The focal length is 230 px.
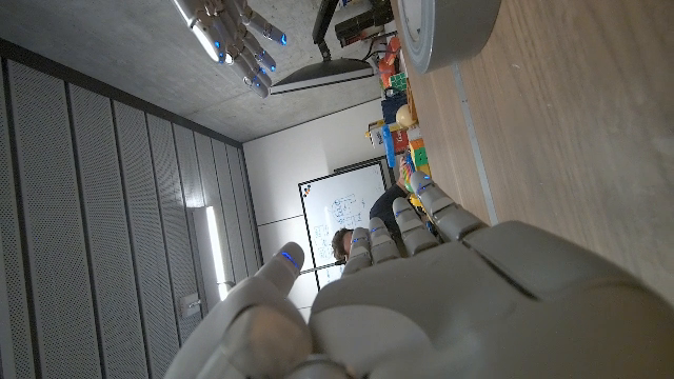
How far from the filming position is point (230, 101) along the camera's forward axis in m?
1.711

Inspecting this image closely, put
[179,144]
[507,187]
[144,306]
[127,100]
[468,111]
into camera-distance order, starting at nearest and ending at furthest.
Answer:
[507,187] < [468,111] < [144,306] < [127,100] < [179,144]

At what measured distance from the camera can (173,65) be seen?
1.302 m

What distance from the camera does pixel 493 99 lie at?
0.209 metres

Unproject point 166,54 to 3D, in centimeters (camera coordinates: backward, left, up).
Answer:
(-122.4, 89.8, 70.9)

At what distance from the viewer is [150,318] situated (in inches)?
48.94

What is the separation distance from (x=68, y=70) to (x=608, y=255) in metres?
1.927

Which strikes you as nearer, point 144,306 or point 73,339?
point 73,339

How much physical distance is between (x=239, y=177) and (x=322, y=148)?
838 mm

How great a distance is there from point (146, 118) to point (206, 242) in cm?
82.7

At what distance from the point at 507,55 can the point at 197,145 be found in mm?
2097

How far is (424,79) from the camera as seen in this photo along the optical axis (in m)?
0.410

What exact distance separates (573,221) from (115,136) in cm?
183.9

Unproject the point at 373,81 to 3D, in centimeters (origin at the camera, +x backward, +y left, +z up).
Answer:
(-190.1, -28.7, 89.6)

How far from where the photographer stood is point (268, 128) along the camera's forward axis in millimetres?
2239

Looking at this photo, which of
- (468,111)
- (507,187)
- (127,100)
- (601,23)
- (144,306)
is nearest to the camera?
(601,23)

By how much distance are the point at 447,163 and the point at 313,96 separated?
5.621 ft

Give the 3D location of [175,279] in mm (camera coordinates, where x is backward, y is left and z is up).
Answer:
(-1427, 995, -440)

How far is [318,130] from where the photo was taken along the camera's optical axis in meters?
2.250

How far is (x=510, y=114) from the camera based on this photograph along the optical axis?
0.189 metres

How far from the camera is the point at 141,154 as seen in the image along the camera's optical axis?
1416 millimetres

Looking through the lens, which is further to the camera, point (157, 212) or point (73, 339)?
point (157, 212)

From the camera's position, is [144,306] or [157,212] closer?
[144,306]
